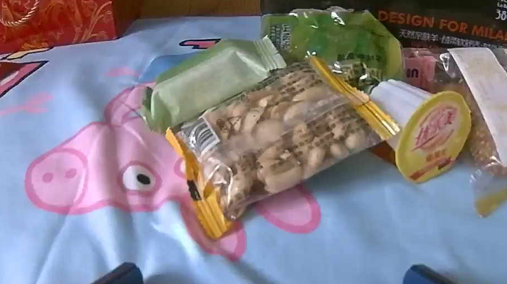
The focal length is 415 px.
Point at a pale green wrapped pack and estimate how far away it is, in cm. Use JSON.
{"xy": [212, 76], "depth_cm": 21.3}
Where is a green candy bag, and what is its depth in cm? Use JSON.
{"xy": [324, 37], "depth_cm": 24.7}
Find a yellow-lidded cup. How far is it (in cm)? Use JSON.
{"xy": [432, 137], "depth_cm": 18.2}
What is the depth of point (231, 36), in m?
0.370
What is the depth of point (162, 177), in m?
0.196
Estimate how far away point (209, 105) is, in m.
0.213
